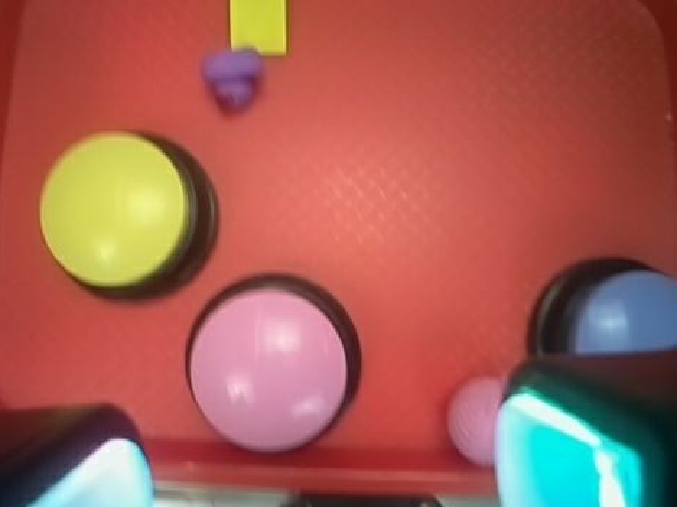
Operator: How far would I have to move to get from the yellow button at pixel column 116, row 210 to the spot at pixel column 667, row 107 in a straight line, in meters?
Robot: Approximately 0.294 meters.
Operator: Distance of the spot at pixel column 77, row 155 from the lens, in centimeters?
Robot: I'd say 20.9 centimeters.
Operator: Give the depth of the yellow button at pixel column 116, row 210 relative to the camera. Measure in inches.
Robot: The depth is 8.2 inches.
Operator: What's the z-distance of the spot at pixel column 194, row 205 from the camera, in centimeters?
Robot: The spot at pixel column 194, row 205 sits about 22.1 centimeters away.
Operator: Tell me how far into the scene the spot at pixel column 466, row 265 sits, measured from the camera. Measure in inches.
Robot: It's about 9.6 inches away.
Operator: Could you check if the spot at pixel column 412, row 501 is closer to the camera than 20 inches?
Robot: Yes.
